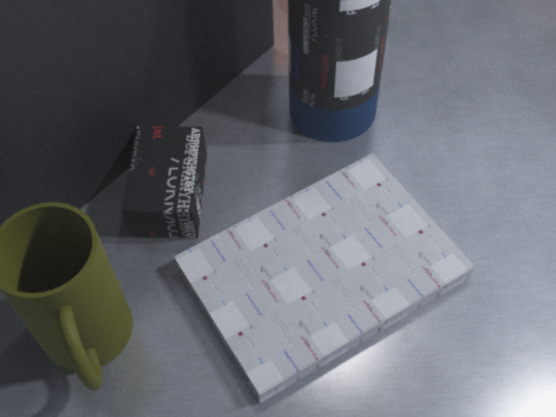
What depth does the camera see the book at (320, 274) at (inches)? Roughly is fine. Say it as you would aloud.
twenty inches

Find the depth of the spot at (21, 410). Measure in inches. Roughly is fine. Say it as you would aloud.
nineteen inches

Less than 40 inches between the lens and the mug at (48, 263)? Reply YES or NO.
YES

